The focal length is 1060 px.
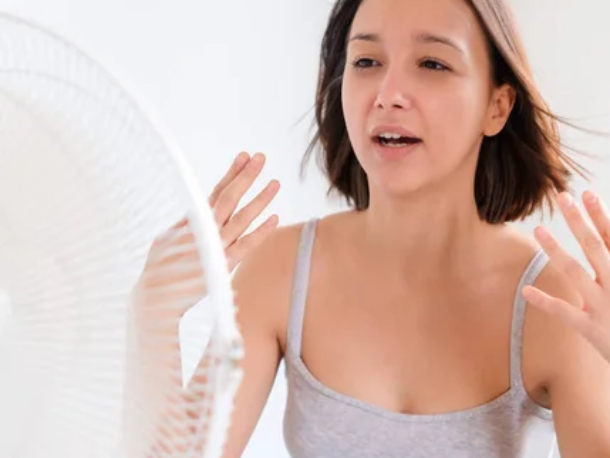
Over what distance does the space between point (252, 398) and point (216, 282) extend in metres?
0.73

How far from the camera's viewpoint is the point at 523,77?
3.74 feet

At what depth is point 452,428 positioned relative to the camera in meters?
1.12

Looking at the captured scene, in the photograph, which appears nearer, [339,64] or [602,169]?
[339,64]

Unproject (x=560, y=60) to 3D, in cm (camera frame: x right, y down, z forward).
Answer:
(50, -33, 205)

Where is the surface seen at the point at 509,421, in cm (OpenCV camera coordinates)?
(22, 20, 112)

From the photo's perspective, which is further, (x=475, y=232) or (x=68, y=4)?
(x=68, y=4)

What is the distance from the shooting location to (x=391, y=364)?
1.18m

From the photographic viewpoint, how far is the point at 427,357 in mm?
1171

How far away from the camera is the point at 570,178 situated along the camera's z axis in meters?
1.26

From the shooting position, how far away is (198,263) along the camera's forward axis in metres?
0.53

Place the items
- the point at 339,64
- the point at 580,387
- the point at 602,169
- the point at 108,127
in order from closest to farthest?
the point at 108,127 < the point at 580,387 < the point at 339,64 < the point at 602,169

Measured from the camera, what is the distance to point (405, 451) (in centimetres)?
112

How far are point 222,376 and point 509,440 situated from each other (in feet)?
2.28

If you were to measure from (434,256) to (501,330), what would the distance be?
12cm

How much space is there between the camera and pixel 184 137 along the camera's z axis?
5.82 feet

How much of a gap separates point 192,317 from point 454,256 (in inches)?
26.8

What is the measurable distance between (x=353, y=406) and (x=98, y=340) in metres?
0.64

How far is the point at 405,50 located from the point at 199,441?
2.21 ft

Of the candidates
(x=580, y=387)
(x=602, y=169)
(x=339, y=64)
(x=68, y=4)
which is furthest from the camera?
(x=602, y=169)

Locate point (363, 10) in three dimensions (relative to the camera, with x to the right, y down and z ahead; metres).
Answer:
(0.06, -0.24, 1.15)

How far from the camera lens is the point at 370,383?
117 cm

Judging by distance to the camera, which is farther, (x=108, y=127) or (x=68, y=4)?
(x=68, y=4)
